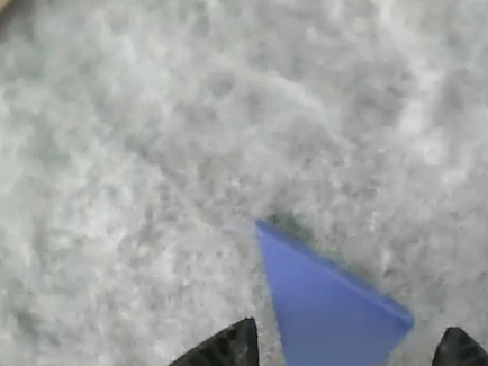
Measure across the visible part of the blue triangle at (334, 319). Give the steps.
Actual size: about 3.1 cm
Endpoints: (280, 332), (402, 305)
Size in the image = sqrt((402 - 280)^2 + (332 - 305)^2) = 125 px
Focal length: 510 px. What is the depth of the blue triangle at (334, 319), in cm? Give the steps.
Distance = focal length * actual size / size in the image = 510 * 3.1 / 125 = 12.6 cm
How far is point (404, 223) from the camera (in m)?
0.126
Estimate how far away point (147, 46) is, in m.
0.109
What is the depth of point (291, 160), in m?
0.119
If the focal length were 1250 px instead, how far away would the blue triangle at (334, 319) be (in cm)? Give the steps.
Distance = focal length * actual size / size in the image = 1250 * 3.1 / 125 = 31.0 cm
